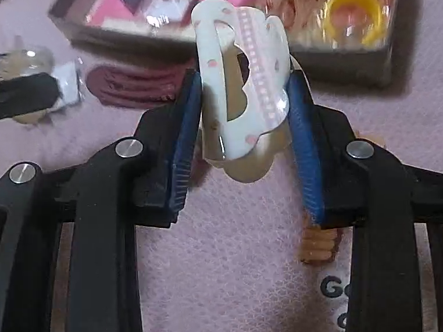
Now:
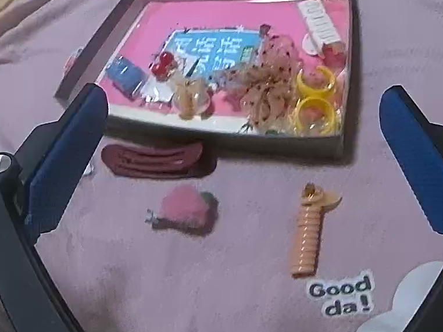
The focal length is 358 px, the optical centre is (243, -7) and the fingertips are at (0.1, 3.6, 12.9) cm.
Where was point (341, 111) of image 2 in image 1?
[390, 12]
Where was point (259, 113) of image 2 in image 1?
[281, 19]
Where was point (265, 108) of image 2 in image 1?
[290, 12]
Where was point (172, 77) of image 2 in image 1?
out of view
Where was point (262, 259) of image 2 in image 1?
[263, 230]
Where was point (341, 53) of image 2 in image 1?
out of view
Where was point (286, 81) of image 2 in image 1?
out of view
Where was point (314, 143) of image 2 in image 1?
[352, 61]
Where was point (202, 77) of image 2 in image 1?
out of view
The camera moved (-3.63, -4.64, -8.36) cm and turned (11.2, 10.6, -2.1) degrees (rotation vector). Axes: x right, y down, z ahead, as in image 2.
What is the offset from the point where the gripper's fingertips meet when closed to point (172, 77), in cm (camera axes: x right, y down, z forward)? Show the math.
Same point in image 1: out of view, so can't triangulate
Depth ≈ 37.7 cm
Right of the camera ≈ -7.7 cm
Down from the camera ≈ 9.1 cm
From the fingertips = (right, down, depth) − fingertips = (-7.7, 9.1, 37.7) − (0.1, 3.6, 12.9) = (-7.8, 5.5, 24.8) cm
Would the fingertips close on that exact spot? no
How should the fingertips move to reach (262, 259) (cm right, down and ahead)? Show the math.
Same point in image 1: (263, 230)
Lens distortion: too large to triangulate
Depth ≈ 21.5 cm
Right of the camera ≈ 1.4 cm
Down from the camera ≈ 20.1 cm
From the fingertips = (right, down, depth) − fingertips = (1.4, 20.1, 21.5) − (0.1, 3.6, 12.9) = (1.3, 16.5, 8.6) cm
Would the fingertips close on that exact spot? no
